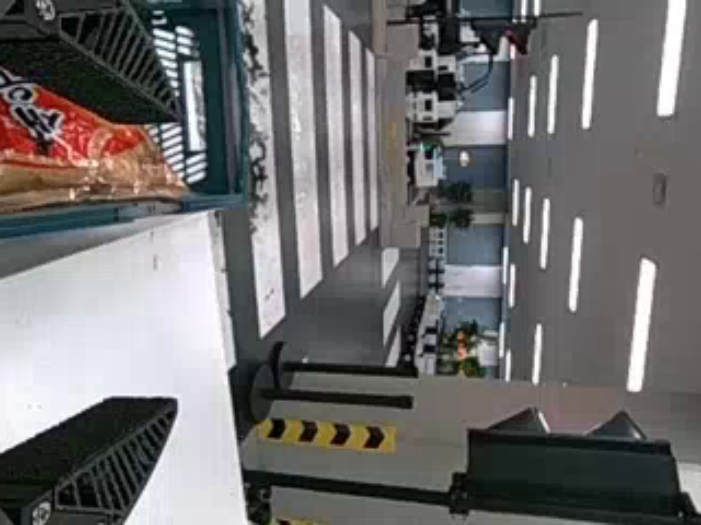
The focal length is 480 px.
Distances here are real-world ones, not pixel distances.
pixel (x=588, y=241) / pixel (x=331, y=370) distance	13.7 ft.
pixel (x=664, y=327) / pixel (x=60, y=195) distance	13.8 ft.
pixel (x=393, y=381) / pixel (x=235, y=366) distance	4.3 ft.
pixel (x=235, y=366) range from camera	8.1 ft.
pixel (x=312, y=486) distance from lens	6.0 ft.
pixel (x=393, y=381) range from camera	11.1 ft.
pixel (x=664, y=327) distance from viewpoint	11.7 ft.
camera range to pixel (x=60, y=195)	1.0 ft.
